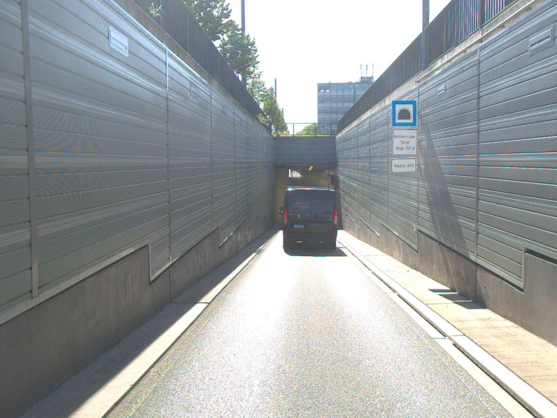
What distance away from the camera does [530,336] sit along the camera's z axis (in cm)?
710

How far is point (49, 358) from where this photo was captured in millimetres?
4986

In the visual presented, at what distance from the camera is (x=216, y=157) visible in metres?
14.9

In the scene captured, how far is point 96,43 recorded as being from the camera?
6.09 meters

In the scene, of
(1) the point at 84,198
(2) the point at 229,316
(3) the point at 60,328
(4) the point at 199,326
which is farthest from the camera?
(2) the point at 229,316

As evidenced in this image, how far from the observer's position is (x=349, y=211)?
3530 cm

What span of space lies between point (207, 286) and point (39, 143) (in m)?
7.14

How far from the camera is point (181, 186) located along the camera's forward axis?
10.5 meters

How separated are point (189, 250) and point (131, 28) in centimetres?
482

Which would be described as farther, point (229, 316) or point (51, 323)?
point (229, 316)

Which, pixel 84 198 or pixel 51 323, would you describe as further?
pixel 84 198

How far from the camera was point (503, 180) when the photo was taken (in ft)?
27.6

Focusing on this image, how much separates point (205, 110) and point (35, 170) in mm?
8745

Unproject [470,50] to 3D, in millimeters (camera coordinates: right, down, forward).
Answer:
(3231, -2559, 10184)

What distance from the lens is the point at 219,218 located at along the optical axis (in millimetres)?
15460

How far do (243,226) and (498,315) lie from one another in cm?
1424

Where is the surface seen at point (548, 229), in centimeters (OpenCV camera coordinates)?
(309, 22, 687)

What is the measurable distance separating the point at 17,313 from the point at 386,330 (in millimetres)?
4701

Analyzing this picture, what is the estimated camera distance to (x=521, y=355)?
6.19m

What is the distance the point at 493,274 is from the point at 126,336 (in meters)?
5.22

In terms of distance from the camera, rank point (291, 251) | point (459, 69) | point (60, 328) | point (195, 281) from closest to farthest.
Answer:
point (60, 328) → point (459, 69) → point (195, 281) → point (291, 251)

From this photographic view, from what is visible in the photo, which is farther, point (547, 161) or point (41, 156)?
point (547, 161)

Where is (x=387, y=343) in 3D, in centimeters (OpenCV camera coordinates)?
(126, 149, 708)
